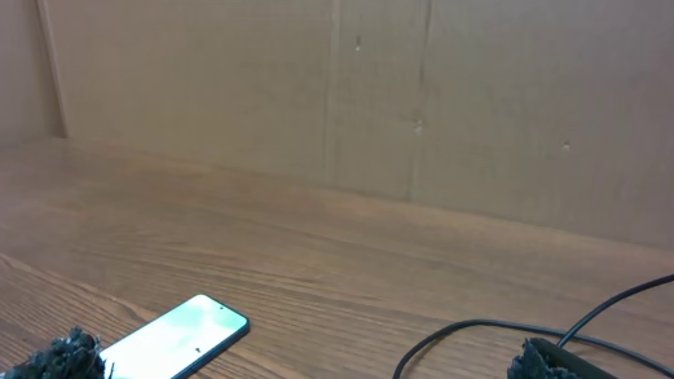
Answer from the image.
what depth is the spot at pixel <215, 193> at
Around 26.6 in.
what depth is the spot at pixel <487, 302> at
Around 16.8 in.
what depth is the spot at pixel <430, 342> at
Around 14.6 in.
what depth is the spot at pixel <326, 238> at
Around 21.3 in.
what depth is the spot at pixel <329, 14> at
Around 24.7 in.
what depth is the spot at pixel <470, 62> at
Around 22.4 in.
